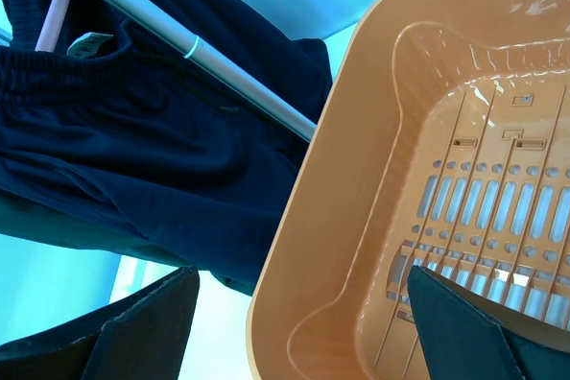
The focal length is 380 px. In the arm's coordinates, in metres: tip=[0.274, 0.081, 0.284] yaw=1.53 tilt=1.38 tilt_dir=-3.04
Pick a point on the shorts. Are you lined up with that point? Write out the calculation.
Shorts: at (140, 134)
Going straight down, the gripper lands at: (487, 348)
Gap right in the picture ≈ -0.210 m
Gap up in the picture ≈ 0.191 m
Picture right, in the arm's axes = (cos(yaw), sin(yaw)) = (cos(1.53), sin(1.53)) = (0.041, 0.999)
Picture up, in the arm's axes = (-sin(yaw), cos(yaw)) = (-0.999, 0.041)
Move = gap right * picture right + gap up * picture up = -0.210 * (0.041, 0.999) + 0.191 * (-0.999, 0.041) = (-0.199, -0.202) m
New position = tip + move = (0.274, 0.081) + (-0.199, -0.202) = (0.075, -0.121) m
Distance to move = sqrt((-0.199)^2 + (-0.202)^2) = 0.284 m
Lined up (within 0.02 m)? 0.284 >= 0.02, so no
